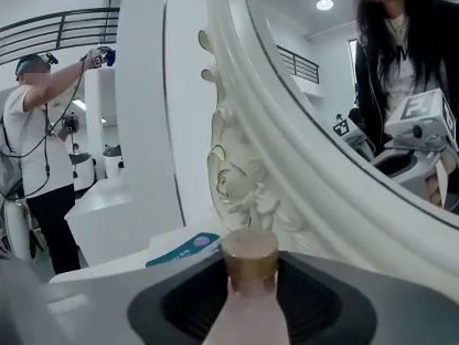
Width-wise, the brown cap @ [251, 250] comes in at 3 centimetres.
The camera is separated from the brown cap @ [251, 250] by 10 centimetres.
